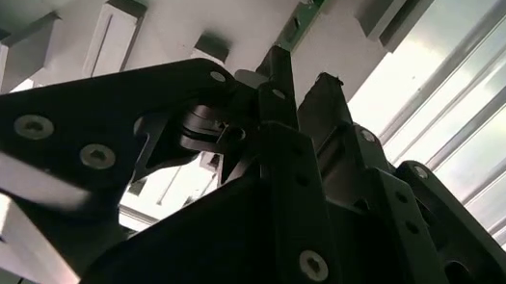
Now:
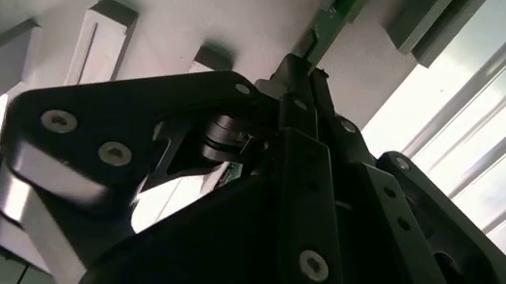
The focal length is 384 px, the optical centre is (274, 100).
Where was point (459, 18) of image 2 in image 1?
[417, 11]
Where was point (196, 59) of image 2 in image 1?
[196, 47]
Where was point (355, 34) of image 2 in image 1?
[333, 25]
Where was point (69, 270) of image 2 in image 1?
on the gripper
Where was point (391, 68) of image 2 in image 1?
[366, 56]
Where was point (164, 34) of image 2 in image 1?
[168, 25]
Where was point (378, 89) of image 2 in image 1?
[355, 74]
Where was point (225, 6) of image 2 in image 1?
[221, 1]
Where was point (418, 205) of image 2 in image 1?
on the gripper
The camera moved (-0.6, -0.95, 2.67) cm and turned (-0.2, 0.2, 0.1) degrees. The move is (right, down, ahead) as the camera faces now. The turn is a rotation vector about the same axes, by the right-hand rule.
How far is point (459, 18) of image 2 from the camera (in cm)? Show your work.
Match in image 1: (417, 11)
Lens distortion: small
Without the rotation = (417, 11) rotated by (0.2, -0.2, -0.1) degrees = (415, 9)
Parallax in x = 415 - 459 = -44 px
Pixels from centre = 415 - 274 = 141 px
Depth = (focal length * move right - pixels from centre * move ahead) / parallax = (384 * (-0.6) - 141 * 2.67) / (-44) = (-230.4 - 376.47) / (-44) = -606.87 / (-44) = 13.8 cm
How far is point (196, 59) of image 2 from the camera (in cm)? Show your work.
Match in image 1: (196, 47)
Lens distortion: small
Without the rotation = (196, 47) rotated by (0.2, -0.2, -0.1) degrees = (194, 46)
Parallax in y = 46 - 59 = -13 px
Pixels from centre = 46 - 100 = -54 px
Depth = (focal length * move down - pixels from centre * move ahead) / parallax = (384 * (-0.95) - (-54) * 2.67) / (-13) = (-364.8 - (-144.18)) / (-13) = -220.62 / (-13) = 17.0 cm
